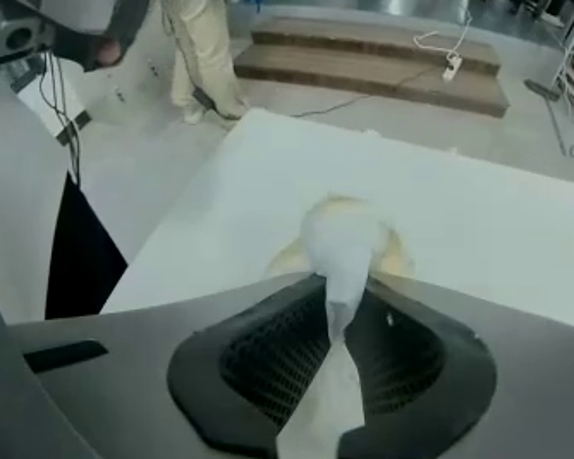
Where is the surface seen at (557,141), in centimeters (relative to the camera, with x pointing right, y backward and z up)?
(159.7, -97.8, 39.8)

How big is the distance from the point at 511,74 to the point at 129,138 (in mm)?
2727

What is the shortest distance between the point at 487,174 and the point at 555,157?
159.8 centimetres

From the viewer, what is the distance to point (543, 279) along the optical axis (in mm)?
107

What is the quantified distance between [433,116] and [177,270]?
152.7 centimetres

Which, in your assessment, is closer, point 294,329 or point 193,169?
point 294,329

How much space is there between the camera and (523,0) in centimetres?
126.7

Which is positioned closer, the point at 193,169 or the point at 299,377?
the point at 299,377

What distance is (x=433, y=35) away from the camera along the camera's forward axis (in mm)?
1298

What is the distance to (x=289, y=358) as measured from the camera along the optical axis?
0.095 m

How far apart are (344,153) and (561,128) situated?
6.317 feet

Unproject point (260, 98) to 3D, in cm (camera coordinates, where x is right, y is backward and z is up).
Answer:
(-18.9, -147.4, 78.7)

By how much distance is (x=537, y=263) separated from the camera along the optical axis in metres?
0.111

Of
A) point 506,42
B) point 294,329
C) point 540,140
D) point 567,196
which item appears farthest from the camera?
point 506,42

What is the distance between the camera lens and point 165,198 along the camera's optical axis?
4.095 feet

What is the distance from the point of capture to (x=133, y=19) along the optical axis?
75 mm

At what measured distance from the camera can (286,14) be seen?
1.679 metres

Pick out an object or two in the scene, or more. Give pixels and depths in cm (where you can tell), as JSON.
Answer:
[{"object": "white table", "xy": [552, 224], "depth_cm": 11.6}, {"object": "tissue", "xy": [339, 232]}]
